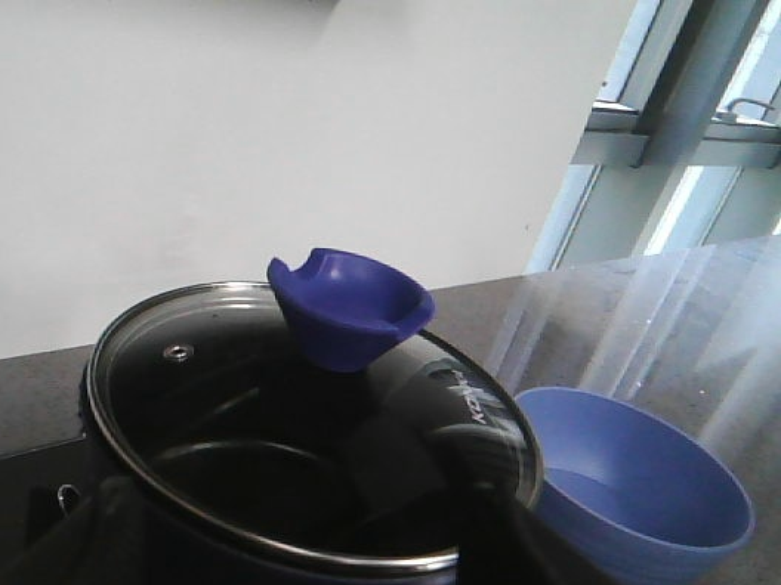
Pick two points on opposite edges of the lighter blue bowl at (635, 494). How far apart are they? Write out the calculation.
True size ≈ 14.5 cm
Edge pixels: (516, 400), (717, 561)
Size in the image = √((717 - 516)² + (561 - 400)²) = 258 px
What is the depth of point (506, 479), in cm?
25.2
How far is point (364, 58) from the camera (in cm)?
55.8
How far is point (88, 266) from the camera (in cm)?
49.6
